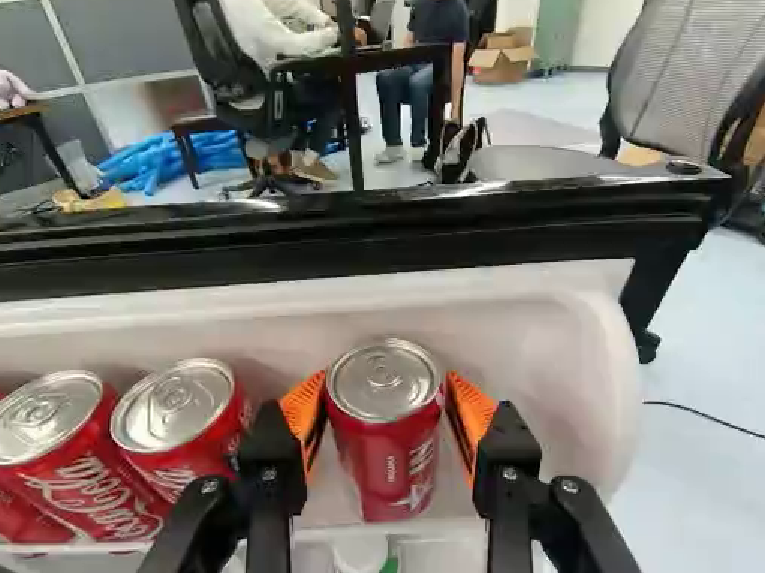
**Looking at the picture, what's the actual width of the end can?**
50 mm

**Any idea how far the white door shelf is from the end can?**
101 mm

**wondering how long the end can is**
100 mm

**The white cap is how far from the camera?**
259 mm

